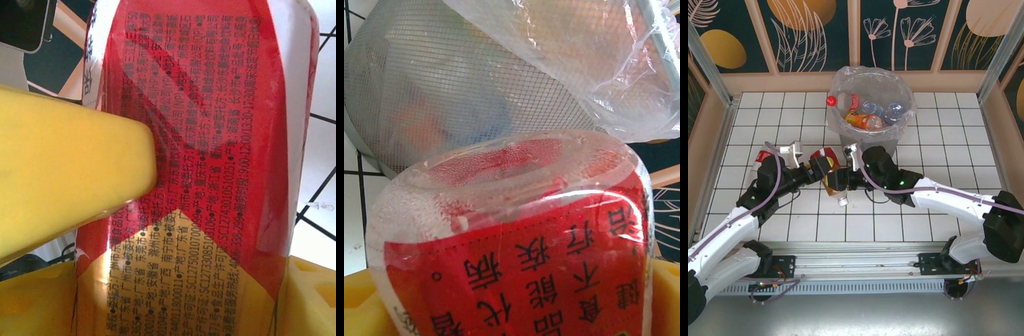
The bottle at pixel [520, 245] vs point [484, 113]: is the first one farther from the camera?
a: Yes
b: No

b

Please tell me the depth of point [394, 26] as seen from the camera.
a: 467 millimetres
b: 1006 millimetres
c: 217 millimetres
d: 2167 millimetres

c

Judging from the image, how far is point [484, 113] from the bottle at pixel [520, 245]?
a: 87 millimetres
b: 165 millimetres

b

Tell me how far into the scene point [617, 115] sits, measured from the camera.
a: 49 millimetres
b: 26 millimetres
c: 171 millimetres
d: 92 millimetres

c

For point [486, 39] and point [661, 151], which is farther from the camera?
a: point [486, 39]
b: point [661, 151]

b

At what distance from the camera does point [633, 113] appear?
a: 679 millimetres
b: 167 millimetres
c: 337 millimetres
d: 83 millimetres

b

How far into the scene is point [419, 18], counting from the camera?
a: 306 millimetres
b: 197 millimetres

b

How far apart are point [419, 18] and point [633, 113] in real space, point to point?
a: 83 millimetres
b: 306 millimetres
c: 159 millimetres

c

